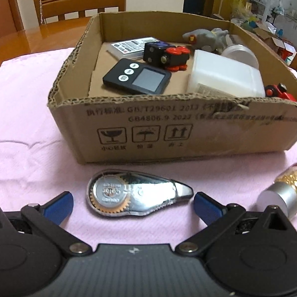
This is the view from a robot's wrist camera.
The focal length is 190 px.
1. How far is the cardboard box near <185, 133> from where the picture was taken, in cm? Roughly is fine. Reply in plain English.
The camera is separated from the cardboard box near <185, 133> by 14 centimeters.
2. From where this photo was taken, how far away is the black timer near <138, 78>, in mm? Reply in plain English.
From the lens, the black timer near <138, 78> is about 198 millimeters away.
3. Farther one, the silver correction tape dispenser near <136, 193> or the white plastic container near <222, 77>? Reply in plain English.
Of the silver correction tape dispenser near <136, 193> and the white plastic container near <222, 77>, the one sitting further away is the white plastic container.
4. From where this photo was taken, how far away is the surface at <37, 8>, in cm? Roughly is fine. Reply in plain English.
The range from the camera to the surface at <37, 8> is 47 centimeters.
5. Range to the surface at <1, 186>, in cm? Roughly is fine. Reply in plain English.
Seen from the camera, the surface at <1, 186> lies at a depth of 14 centimeters.
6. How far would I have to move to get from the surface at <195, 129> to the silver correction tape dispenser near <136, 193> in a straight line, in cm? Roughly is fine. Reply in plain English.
The distance of the surface at <195, 129> from the silver correction tape dispenser near <136, 193> is about 7 centimeters.
